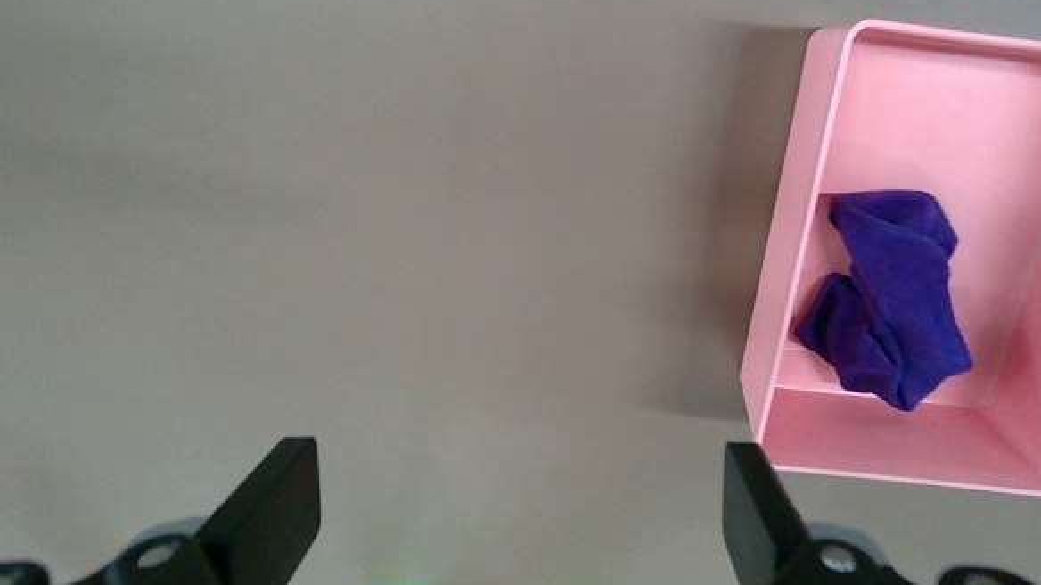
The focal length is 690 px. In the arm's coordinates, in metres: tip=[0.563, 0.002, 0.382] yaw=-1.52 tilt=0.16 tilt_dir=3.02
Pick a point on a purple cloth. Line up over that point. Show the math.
Purple cloth: pixel (881, 323)
Where the gripper would land: (569, 148)
Offset right in the image ≈ 0.237 m
Offset up in the image ≈ -0.126 m
Image right, in the arm's axes = (cos(yaw), sin(yaw)) = (cos(-1.52), sin(-1.52)) = (0.051, -0.999)
Image up, in the arm's axes = (-sin(yaw), cos(yaw)) = (0.999, 0.051)
Move = offset right × image right + offset up × image up = 0.237 × (0.051, -0.999) + (-0.126) × (0.999, 0.051) = (-0.114, -0.243) m
Target = tip + move = (0.563, 0.002) + (-0.114, -0.243) = (0.449, -0.241) m
Distance to move = √((-0.114)² + (-0.243)²) = 0.268 m
Lined up already (within 0.02 m)? 0.268 ≥ 0.02, so no
